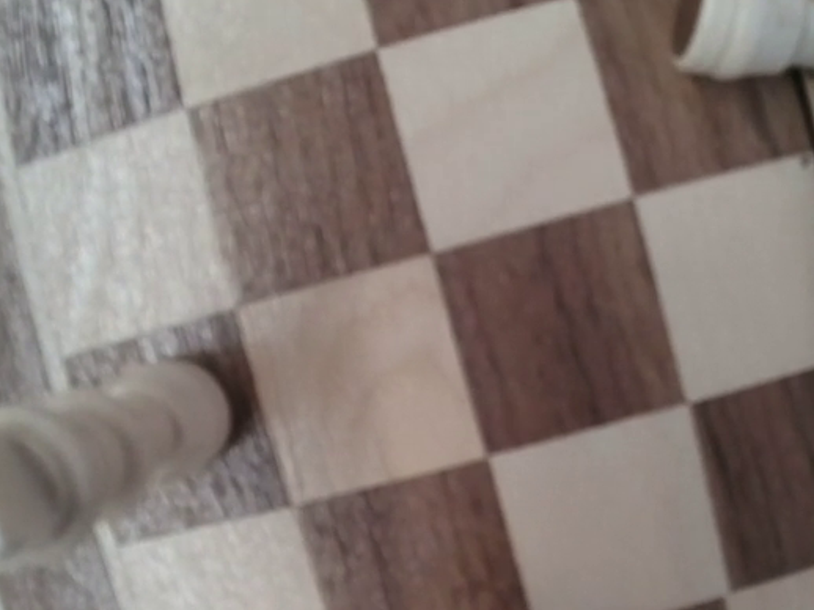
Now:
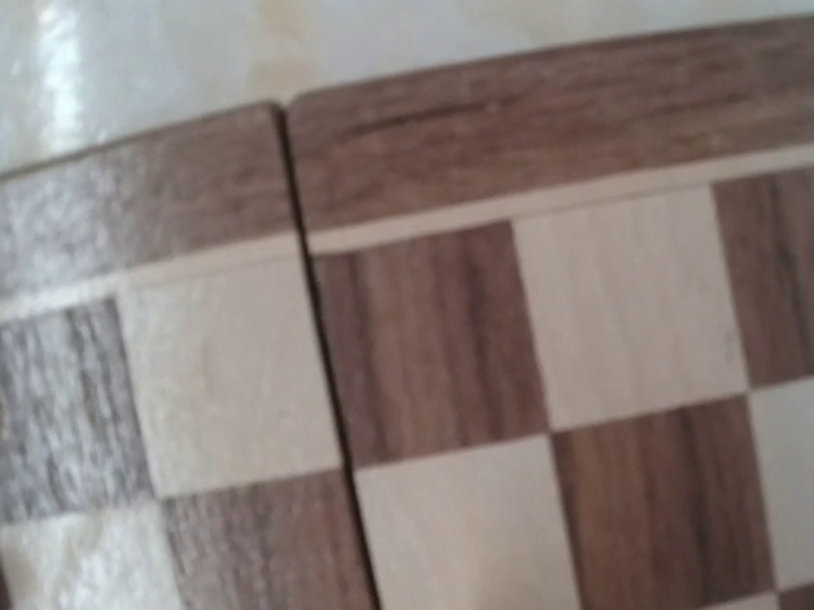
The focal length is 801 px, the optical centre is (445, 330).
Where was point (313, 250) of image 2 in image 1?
out of view
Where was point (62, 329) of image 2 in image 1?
out of view
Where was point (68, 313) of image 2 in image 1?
out of view
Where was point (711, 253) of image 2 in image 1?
out of view
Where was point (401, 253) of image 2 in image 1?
out of view
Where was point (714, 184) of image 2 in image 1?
out of view
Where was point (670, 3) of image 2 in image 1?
out of view
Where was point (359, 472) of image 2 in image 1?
out of view
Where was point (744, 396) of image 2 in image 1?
out of view
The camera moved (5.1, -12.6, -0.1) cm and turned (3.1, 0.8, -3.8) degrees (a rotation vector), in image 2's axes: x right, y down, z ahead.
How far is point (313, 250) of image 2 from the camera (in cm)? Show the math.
Same point in image 1: out of view, so can't triangulate
Estimated depth ≈ 11.3 cm
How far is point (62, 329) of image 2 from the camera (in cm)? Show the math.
Same point in image 1: out of view, so can't triangulate
Estimated depth ≈ 11.4 cm
